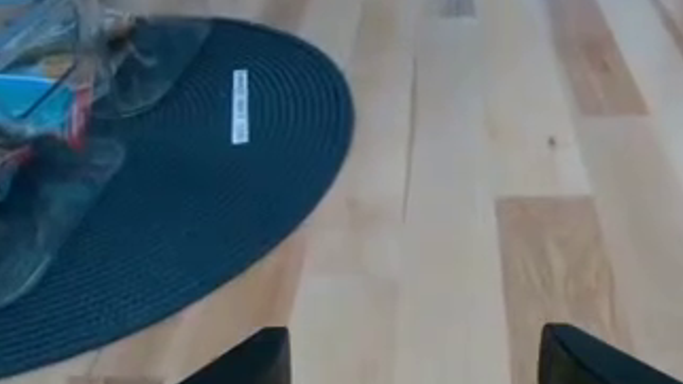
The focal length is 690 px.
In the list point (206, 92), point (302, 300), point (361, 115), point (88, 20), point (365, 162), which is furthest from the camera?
point (206, 92)

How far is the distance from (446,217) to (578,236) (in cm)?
6.1

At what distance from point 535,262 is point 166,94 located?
0.275m

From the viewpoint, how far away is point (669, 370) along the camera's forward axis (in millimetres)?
244

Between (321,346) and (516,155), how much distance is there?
16.1 centimetres

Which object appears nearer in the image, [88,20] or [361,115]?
[88,20]

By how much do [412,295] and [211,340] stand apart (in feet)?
0.281

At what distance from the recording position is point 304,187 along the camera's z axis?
360mm

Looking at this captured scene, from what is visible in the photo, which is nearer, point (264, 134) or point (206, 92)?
point (264, 134)

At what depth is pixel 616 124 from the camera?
0.381 m

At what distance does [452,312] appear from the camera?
278 mm

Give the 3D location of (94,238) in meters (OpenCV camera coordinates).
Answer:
(-0.121, 0.023, 0.339)

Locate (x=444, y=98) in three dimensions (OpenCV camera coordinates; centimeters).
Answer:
(6.3, -5.6, 42.3)

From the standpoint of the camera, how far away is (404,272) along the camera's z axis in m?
0.301

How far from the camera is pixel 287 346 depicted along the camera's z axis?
0.102 metres

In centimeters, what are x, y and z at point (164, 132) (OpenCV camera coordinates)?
(-10.6, -3.5, 41.9)

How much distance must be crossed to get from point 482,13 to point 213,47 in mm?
202

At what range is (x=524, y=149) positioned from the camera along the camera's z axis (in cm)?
36.9

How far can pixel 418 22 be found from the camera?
52.0cm

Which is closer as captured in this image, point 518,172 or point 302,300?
point 302,300

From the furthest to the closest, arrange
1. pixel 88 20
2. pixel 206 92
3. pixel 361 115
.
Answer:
pixel 206 92, pixel 361 115, pixel 88 20

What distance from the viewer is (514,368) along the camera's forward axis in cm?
25.2

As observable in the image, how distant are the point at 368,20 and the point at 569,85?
6.94 inches
